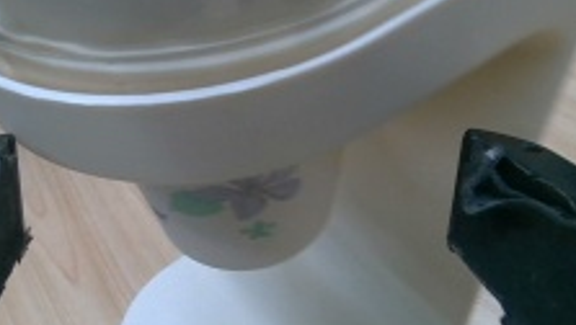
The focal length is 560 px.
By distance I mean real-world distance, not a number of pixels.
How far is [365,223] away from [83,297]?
0.449ft

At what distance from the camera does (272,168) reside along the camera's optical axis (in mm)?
85

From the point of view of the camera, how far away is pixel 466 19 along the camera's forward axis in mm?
85

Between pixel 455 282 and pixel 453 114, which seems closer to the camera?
pixel 453 114

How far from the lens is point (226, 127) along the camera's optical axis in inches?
3.04

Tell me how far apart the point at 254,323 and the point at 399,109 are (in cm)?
16.9

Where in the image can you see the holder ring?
(264, 114)

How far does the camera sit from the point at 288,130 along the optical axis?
80 mm

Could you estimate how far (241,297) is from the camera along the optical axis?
0.244m

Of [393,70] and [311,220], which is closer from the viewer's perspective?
[393,70]

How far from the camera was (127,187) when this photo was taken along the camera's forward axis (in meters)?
0.299

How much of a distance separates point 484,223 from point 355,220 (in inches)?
5.04

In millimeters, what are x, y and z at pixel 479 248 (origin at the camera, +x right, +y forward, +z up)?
(29, 95, -13)

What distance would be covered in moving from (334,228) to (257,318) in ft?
0.162

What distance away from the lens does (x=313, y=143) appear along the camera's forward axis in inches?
3.29

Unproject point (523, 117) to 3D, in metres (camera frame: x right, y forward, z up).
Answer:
(0.050, 0.133, 0.010)

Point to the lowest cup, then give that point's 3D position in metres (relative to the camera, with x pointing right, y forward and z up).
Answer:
(238,220), at (-0.012, 0.129, -0.013)

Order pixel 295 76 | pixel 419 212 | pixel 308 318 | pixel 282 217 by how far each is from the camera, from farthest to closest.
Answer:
pixel 308 318 > pixel 419 212 > pixel 282 217 > pixel 295 76

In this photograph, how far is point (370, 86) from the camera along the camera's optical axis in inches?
3.18
